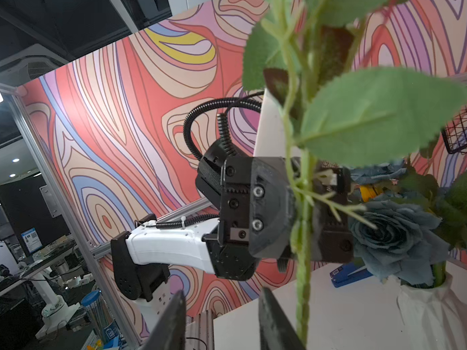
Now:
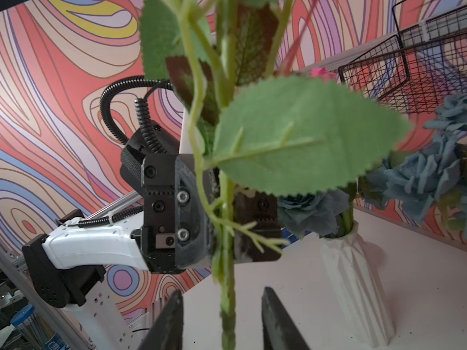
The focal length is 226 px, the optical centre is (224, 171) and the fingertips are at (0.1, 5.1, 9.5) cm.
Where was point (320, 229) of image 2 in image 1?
[408, 276]
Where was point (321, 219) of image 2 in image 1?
[411, 265]
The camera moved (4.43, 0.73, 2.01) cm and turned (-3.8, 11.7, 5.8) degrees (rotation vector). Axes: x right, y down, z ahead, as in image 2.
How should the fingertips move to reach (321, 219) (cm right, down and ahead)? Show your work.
Same point in image 1: (411, 265)
Lens distortion: small
With the camera's turn undone = (411, 265) rotated by (3.8, -11.7, -5.8) degrees = (347, 223)
Disparity in x = 347 - 321 = 26 px
Pixels from centre = 347 - 224 = 123 px
Depth = (focal length * move right - pixels from centre * move ahead) / disparity = (226 * 4.43 - 123 * 2.01) / 26 = (1001.18 - 247.23) / 26 = 753.95 / 26 = 29.0 cm
Right of the camera ~ 12.5 cm
Down from the camera ~ 5.8 cm
Offset = (right, down, depth) - fingertips = (12.5, 5.8, 29.0) - (0.1, 5.1, 9.5) = (12.4, 0.7, 19.5) cm
Would the fingertips close on that exact spot? no
